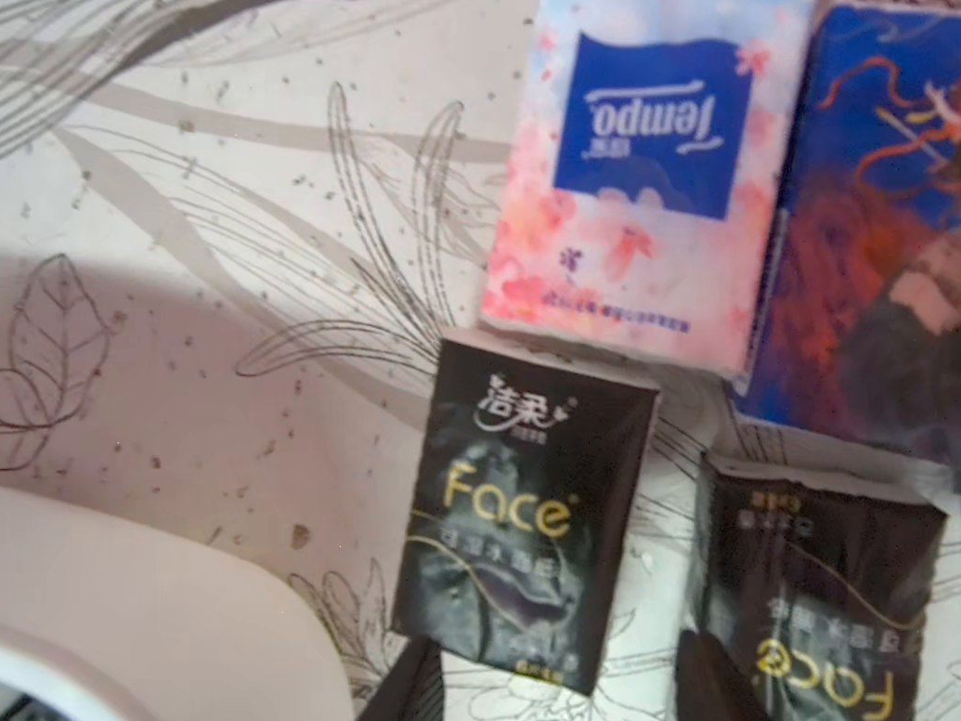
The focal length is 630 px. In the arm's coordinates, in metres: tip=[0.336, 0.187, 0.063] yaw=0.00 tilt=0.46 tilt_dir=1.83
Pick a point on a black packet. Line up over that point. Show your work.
Black packet: pixel (535, 441)
Where the gripper would land: (585, 582)
Offset right in the picture ~ -0.010 m
Offset up in the picture ~ 0.027 m
Picture right, in the arm's axes = (cos(yaw), sin(yaw)) = (cos(0.00), sin(0.00)) = (1.000, 0.000)
Picture up, in the arm's axes = (-sin(yaw), cos(yaw)) = (0.000, 1.000)
Move = offset right * picture right + offset up * picture up = -0.010 * (1.000, 0.000) + 0.027 * (0.000, 1.000) = (-0.010, 0.027) m
Target = tip + move = (0.336, 0.187) + (-0.010, 0.027) = (0.326, 0.214) m
Distance to move = sqrt((-0.010)**2 + 0.027**2) = 0.029 m
Lined up before moving (within 0.02 m)? 0.029 >= 0.02, so no
